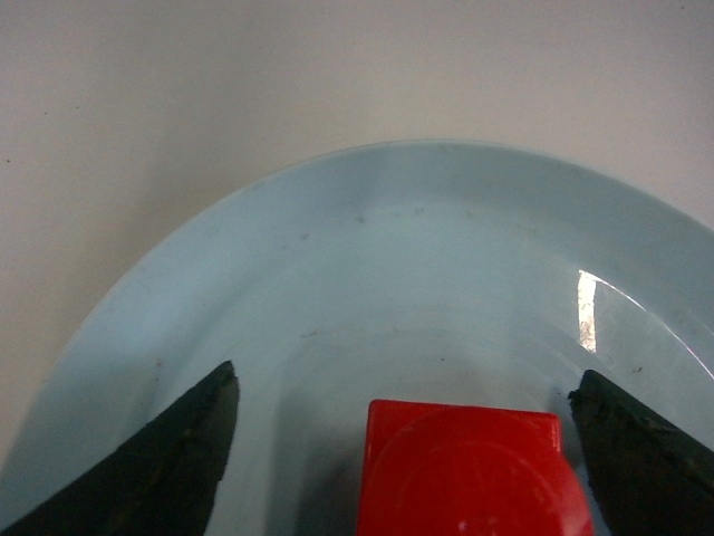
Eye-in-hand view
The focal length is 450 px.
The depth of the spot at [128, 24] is 7.3 in.
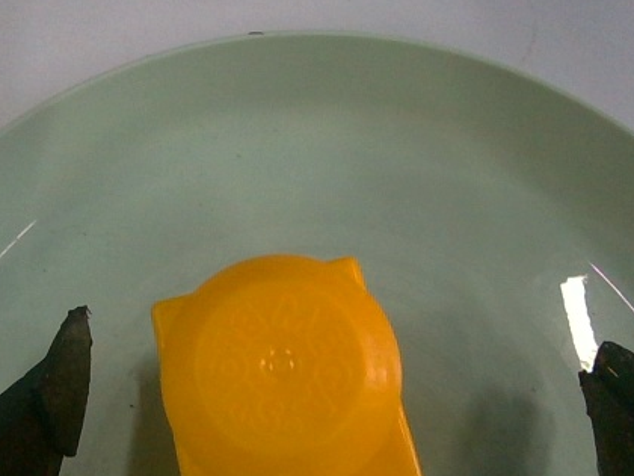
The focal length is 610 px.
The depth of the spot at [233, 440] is 2.8 in.
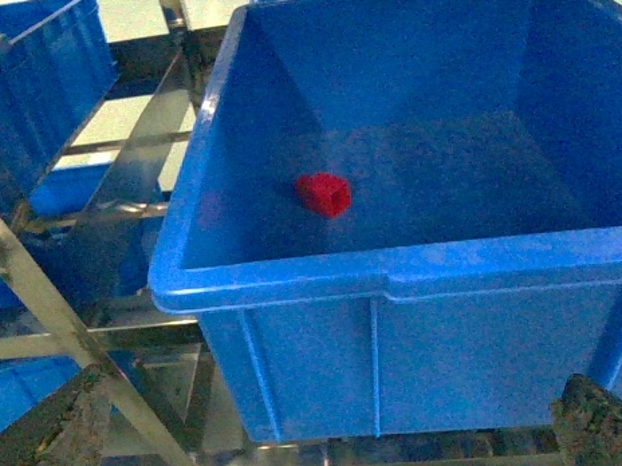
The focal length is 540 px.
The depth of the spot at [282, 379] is 12.1 in.
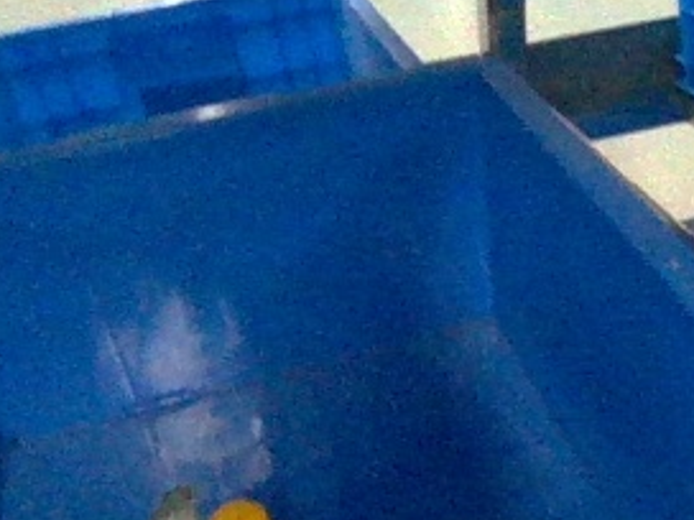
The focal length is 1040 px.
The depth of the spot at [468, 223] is 24.7 in.
